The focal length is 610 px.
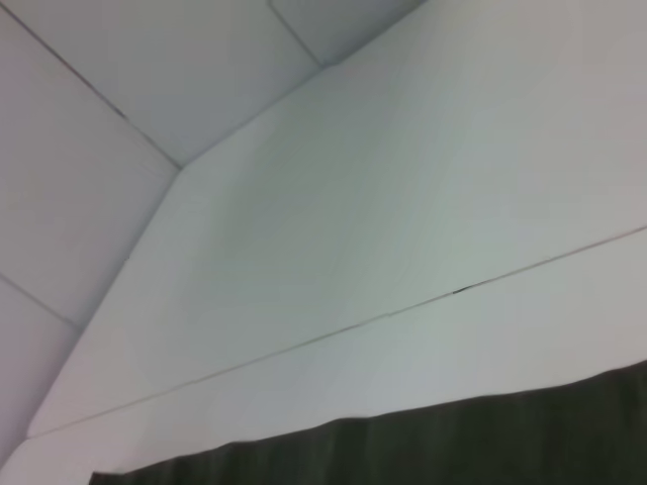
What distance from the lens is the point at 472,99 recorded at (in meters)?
0.60

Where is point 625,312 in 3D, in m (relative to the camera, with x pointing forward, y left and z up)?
(0.329, -0.157, -0.036)

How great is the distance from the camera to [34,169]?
3.422ft

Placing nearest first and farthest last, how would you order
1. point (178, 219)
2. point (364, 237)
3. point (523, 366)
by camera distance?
point (523, 366) → point (364, 237) → point (178, 219)

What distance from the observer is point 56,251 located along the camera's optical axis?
1028 mm

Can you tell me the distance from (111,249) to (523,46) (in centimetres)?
78.9

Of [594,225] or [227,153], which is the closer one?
[594,225]

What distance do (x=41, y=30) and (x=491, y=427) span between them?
1081mm

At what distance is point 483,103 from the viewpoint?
22.90 inches

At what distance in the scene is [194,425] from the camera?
555mm

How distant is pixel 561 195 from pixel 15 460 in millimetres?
771

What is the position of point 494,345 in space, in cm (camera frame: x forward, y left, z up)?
(37.5, -10.1, -6.1)

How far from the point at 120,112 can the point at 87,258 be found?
303 mm

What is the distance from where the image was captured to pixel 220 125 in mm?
1156

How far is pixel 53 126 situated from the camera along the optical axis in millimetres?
1087

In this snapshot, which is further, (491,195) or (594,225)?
(491,195)

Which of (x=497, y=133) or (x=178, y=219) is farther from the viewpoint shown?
(x=178, y=219)

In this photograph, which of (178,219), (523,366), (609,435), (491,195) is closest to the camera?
(609,435)

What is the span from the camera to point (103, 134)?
115.5cm

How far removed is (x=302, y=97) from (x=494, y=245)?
63.9cm

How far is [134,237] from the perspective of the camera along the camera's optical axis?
44.90 inches

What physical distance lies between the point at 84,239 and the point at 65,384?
0.28 metres

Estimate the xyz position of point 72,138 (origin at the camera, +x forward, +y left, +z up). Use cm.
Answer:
(110.6, 46.0, 19.2)
